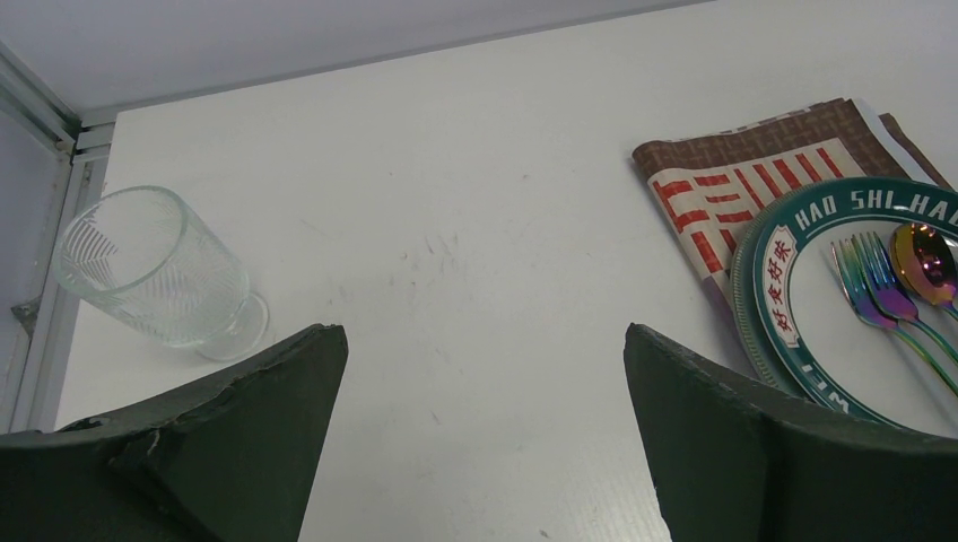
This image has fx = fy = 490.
Relative to the gripper in the camera image, which side does the spoon at column 923, row 260 occupy, left or right? right
Is the plate at column 856, row 369 most distant from the left or right edge of the photo? left
